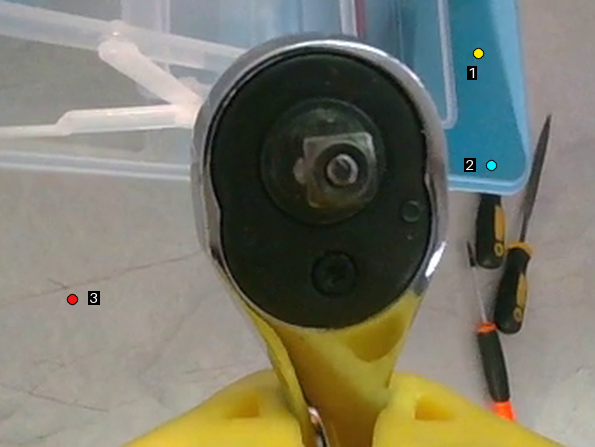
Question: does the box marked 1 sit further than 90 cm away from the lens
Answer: No

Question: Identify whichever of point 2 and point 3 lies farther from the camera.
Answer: point 2

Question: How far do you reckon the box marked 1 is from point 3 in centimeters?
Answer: 24.0

